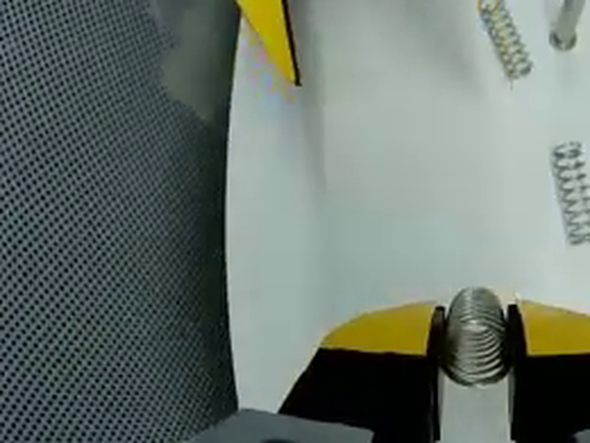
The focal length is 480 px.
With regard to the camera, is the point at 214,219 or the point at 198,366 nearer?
the point at 198,366

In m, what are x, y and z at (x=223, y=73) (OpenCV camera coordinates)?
(-0.055, -0.101, 0.334)

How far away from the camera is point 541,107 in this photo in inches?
8.98

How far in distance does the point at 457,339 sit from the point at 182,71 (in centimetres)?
25.4

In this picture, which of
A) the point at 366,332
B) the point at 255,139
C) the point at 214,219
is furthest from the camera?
the point at 214,219

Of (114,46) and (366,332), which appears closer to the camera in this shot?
(366,332)

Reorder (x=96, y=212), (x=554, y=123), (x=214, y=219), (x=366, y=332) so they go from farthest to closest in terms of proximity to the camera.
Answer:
(x=214, y=219)
(x=96, y=212)
(x=554, y=123)
(x=366, y=332)

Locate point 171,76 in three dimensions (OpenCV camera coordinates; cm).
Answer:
(-8.4, -8.7, 29.6)

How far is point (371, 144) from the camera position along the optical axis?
0.839 ft

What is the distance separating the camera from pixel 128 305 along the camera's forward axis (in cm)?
25.7

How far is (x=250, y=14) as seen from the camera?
189 millimetres

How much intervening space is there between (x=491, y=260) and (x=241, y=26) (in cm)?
21.7

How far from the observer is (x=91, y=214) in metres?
0.25

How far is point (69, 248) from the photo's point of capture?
23.4 centimetres

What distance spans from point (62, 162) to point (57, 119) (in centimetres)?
2.2

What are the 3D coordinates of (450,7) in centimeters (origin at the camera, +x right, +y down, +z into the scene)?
(9.1, -12.9, 25.8)

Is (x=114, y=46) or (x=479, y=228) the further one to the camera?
(x=114, y=46)

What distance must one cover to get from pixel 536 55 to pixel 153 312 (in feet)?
0.88

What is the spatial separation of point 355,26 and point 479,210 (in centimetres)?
13.7

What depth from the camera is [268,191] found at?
269 mm

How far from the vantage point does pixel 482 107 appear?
23.9 centimetres

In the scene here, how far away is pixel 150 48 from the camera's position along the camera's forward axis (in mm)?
282

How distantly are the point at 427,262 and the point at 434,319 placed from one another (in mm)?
124
